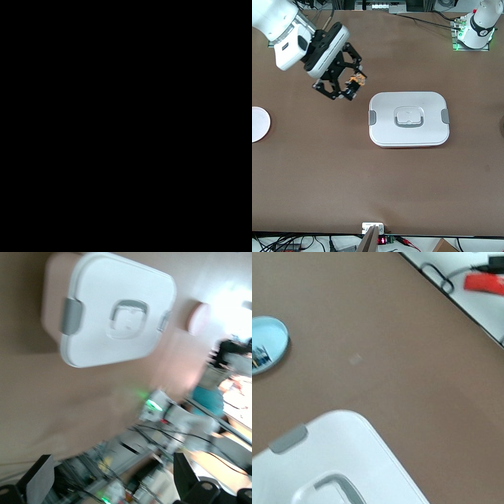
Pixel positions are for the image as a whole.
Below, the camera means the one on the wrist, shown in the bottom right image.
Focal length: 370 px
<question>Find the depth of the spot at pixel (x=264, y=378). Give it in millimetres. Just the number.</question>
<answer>893</answer>
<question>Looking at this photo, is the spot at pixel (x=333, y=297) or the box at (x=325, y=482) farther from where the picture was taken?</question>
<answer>spot at pixel (x=333, y=297)</answer>
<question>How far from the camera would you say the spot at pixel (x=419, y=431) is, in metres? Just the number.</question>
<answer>0.733</answer>
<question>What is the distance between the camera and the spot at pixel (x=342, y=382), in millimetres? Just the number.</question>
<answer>845</answer>
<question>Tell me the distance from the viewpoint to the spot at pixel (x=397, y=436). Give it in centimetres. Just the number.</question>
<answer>73.5</answer>
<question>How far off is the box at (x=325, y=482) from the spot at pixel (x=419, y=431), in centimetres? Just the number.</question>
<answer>27.0</answer>
